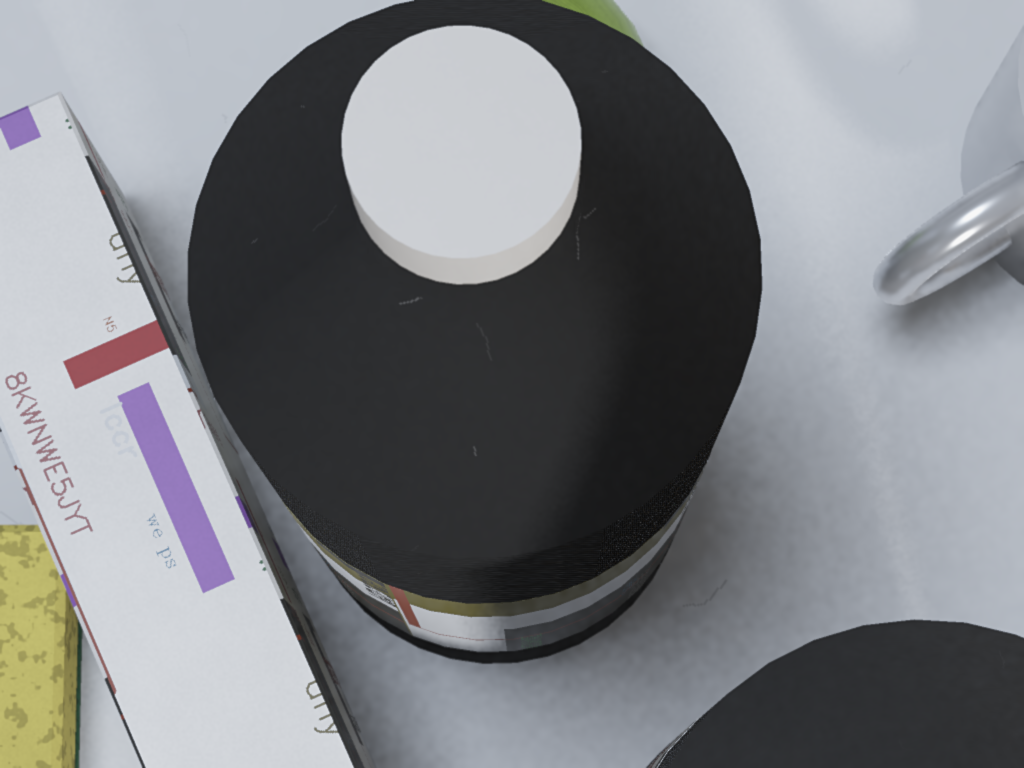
Q: What is the distance between the camera and the bottle at (478, 313)? Answer in millimeters. Roughly is fine. Answer in JSON.
A: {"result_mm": 378}
Q: Relative to the camera, is pixel (279, 749) nearer than pixel (22, 105)? Answer in JSON.
A: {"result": true}
Q: Estimate the camera's range to pixel (218, 611). Answer in millimeters. Roughly is fine. Answer in JSON.
A: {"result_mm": 563}
Q: is pixel (159, 666) nearer to camera compared to pixel (813, 630)
Answer in JSON.
A: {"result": true}
Q: Need to know if pixel (203, 628) is further from the camera than pixel (416, 383). Answer in JSON.
A: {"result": true}
